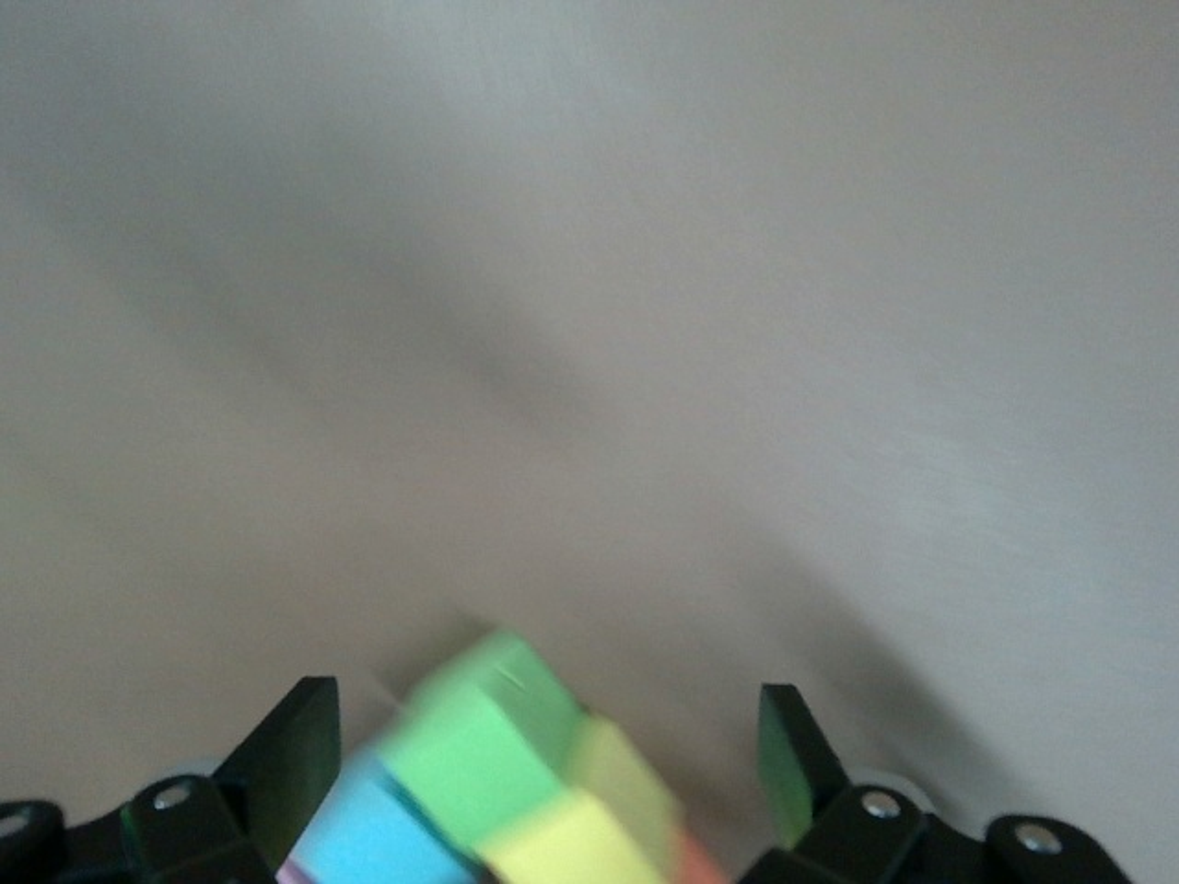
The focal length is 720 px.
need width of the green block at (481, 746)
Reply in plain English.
Around 0.083 meters across.
